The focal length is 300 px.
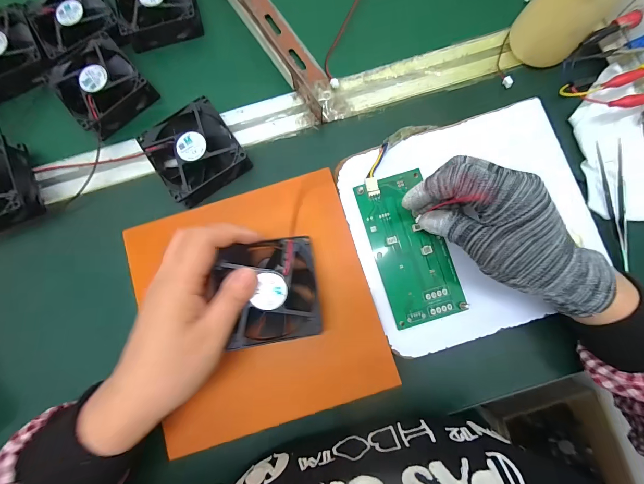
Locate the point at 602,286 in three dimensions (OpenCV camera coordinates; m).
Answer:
(0.189, 0.030, 0.202)

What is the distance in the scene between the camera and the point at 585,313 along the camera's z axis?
0.686 feet

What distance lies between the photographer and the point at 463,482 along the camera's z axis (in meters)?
0.183

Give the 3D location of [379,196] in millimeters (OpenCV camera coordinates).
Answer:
(53, -42, 278)

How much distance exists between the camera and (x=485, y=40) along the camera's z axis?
0.319 meters

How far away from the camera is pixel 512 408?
698 mm

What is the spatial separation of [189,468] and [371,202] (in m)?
0.296

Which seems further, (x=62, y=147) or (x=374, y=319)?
(x=62, y=147)

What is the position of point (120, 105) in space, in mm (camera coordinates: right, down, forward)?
(-200, -135, 296)

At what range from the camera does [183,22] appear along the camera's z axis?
0.326 metres

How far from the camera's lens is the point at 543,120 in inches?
11.22

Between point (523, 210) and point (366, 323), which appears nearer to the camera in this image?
point (523, 210)

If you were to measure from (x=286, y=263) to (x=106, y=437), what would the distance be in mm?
156

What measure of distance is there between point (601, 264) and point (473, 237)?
88mm

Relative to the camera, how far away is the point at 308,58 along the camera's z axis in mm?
322

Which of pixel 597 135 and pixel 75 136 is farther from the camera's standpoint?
pixel 75 136

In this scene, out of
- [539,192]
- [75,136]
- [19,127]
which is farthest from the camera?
[75,136]

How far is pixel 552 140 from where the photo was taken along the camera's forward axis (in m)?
0.284

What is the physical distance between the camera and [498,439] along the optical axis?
0.698 ft

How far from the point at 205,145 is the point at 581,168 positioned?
0.366 meters

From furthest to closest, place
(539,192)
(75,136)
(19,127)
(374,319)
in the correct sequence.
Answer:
(75,136) → (19,127) → (374,319) → (539,192)

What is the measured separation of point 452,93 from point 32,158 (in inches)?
17.49
